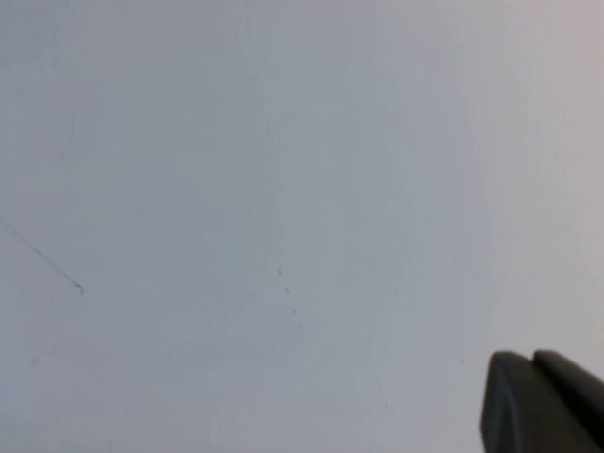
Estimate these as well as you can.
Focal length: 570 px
Q: depth of the spot at pixel (397, 393)
No need to be exact.
A: 600 mm
Q: Taking depth into account, what's the distance between the spot at pixel (437, 343) and the spot at pixel (509, 392)? No need to be exact.
A: 505 mm
Q: Relative to the camera, is the spot at pixel (437, 343) nearer than the spot at pixel (403, 13)? Yes or no?
A: no
Q: camera to the spot at pixel (509, 392) distance pls
No need to be exact.
A: 101 mm
Q: Could you estimate how far the spot at pixel (45, 168) is from the camera? No need to be exact.
A: 523 mm
Q: For this image, determine the depth of the spot at pixel (176, 34). No need to be exact.
A: 502 mm
Q: Find the distance between the spot at pixel (222, 120) and the camera. No need to be exact.
A: 522 mm
